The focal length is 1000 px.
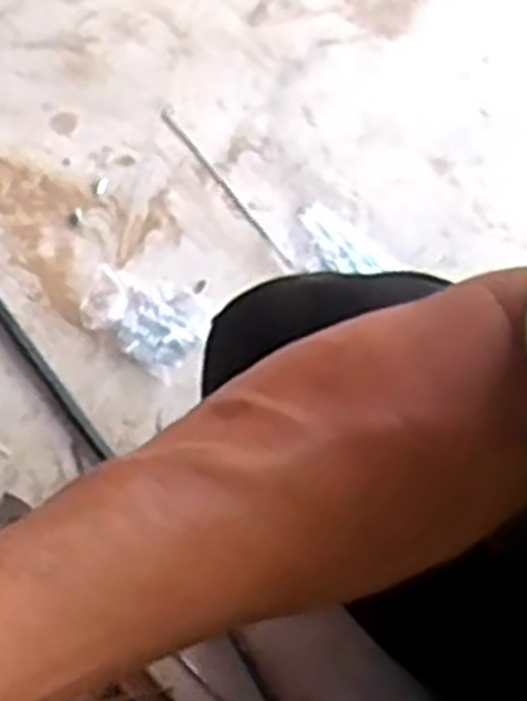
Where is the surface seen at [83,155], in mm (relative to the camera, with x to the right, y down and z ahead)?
(-192, -209, 1050)

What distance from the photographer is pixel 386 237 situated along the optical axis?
40.83 inches

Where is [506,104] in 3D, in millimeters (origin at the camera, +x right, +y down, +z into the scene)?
(256, -264, 1097)

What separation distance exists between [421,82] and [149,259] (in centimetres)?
37.1

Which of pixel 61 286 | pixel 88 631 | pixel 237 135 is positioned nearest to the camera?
pixel 88 631

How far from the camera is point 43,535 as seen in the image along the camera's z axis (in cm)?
27.6

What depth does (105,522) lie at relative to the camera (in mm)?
285

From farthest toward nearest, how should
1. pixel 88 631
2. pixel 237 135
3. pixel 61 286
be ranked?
pixel 237 135, pixel 61 286, pixel 88 631

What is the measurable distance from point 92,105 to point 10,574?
2.919 feet

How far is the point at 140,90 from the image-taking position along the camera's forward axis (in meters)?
1.102

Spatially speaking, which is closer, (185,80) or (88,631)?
(88,631)

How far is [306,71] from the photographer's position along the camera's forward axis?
43.92 inches

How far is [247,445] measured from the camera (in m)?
0.320

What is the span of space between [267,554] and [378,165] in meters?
0.792

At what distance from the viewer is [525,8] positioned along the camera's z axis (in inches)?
45.31

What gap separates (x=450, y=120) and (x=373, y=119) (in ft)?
0.262

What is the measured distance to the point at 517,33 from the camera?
1.137 metres

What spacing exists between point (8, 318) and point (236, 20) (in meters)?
0.447

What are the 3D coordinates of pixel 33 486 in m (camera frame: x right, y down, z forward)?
(-0.204, 0.121, 0.873)

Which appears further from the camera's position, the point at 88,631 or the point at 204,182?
the point at 204,182

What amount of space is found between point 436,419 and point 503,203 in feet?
2.475

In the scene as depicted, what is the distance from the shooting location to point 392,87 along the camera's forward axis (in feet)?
3.635

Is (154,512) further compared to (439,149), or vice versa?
(439,149)
